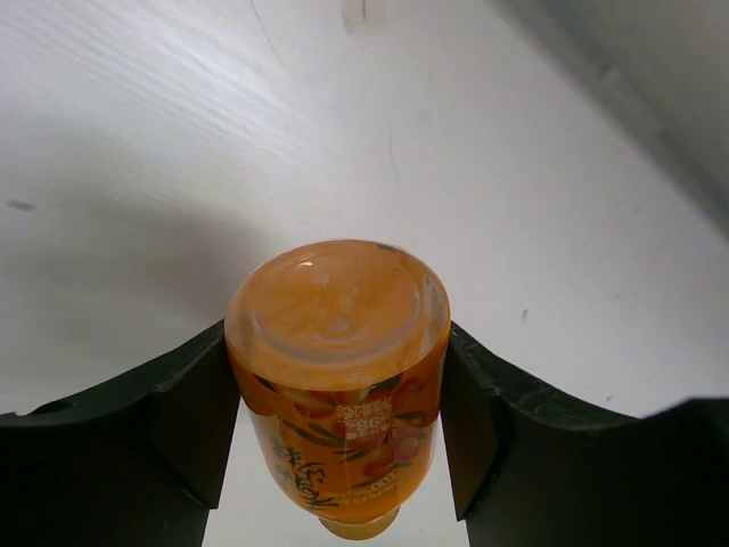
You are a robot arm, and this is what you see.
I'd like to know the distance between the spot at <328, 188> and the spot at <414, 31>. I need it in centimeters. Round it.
Just about 11 cm.
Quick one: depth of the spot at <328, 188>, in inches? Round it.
It's 11 in away.
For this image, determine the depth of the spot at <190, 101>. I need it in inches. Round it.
9 in from the camera.
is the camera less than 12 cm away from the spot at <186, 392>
yes
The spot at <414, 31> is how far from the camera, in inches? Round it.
Estimated at 11 in.
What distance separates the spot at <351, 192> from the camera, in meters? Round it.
It's about 0.28 m away.
